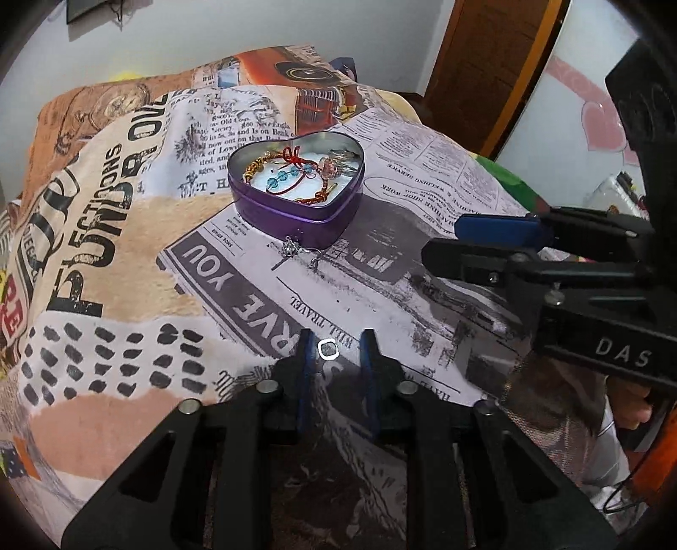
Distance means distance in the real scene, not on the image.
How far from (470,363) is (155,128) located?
336 millimetres

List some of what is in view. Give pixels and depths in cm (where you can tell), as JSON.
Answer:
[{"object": "purple heart-shaped tin", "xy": [296, 207], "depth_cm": 14.1}, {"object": "small silver ring", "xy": [327, 349]}, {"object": "wooden door", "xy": [487, 63]}]

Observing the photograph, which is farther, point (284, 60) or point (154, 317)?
point (284, 60)

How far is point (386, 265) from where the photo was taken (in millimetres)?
152

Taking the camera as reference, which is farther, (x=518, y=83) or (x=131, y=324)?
(x=518, y=83)

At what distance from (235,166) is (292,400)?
0.159 m

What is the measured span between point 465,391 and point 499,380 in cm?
2.2

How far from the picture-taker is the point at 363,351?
0.349ft

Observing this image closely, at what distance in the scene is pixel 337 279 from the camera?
147 mm

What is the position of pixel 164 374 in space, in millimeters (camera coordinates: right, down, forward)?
(-74, 43, 87)

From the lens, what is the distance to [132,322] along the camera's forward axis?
0.105 m

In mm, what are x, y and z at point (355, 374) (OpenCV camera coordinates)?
(7, 47, 115)

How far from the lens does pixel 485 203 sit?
0.206 metres

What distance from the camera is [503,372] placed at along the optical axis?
111mm

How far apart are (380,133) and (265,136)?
120 millimetres

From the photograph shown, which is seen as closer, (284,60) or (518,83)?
(284,60)

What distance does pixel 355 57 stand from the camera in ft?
4.067

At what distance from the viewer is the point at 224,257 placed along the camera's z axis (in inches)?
5.93
